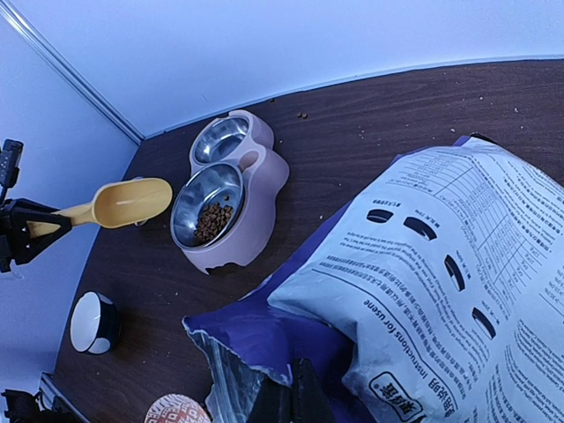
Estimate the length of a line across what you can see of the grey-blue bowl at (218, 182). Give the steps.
Real size ≈ 13.7 cm
Edges: (186, 249), (228, 164)
Size in pixels = sqrt((228 - 186)^2 + (249 - 164)^2) = 95 px
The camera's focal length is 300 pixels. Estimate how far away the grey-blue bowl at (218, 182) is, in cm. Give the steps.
Depth = focal length * real size / size in pixels = 300 * 13.7 / 95 = 43.3 cm
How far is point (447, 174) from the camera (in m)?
0.169
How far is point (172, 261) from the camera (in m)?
0.475
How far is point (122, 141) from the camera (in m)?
0.793
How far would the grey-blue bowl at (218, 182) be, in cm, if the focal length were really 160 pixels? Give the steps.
Depth = focal length * real size / size in pixels = 160 * 13.7 / 95 = 23.1 cm
